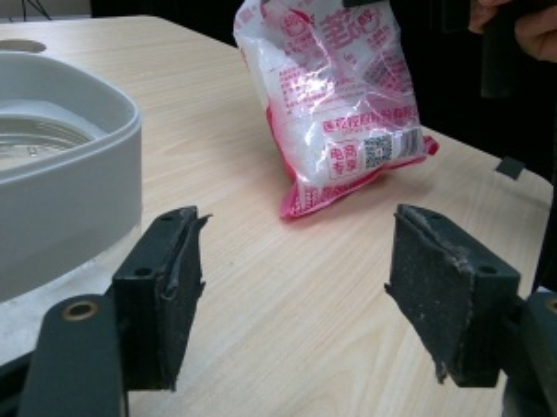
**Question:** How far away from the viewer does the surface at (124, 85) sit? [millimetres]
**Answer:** 384 mm.

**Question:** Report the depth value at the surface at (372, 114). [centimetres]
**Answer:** Estimated at 29.4 cm.

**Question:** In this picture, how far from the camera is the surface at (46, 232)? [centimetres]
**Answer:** Its depth is about 9.7 cm.

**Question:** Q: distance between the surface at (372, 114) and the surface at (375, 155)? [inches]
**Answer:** About 1.3 in apart.

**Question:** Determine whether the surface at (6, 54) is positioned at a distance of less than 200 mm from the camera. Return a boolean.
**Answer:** true

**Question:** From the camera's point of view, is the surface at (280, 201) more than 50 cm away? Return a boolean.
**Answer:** false

